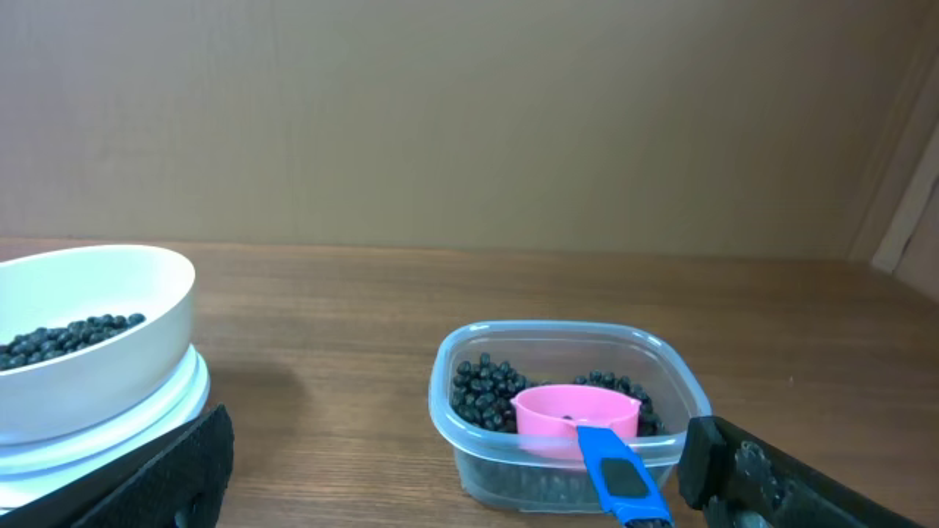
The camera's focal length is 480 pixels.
**Question:** Exercise: find the lateral displacement from the fingertips to the white bowl at (63, 393). Use mm.
**Answer:** 216 millimetres left.

**Question:** What's the distance to the white bowl at (63, 393) from the camera position? Use mm.
**Answer:** 253 millimetres.

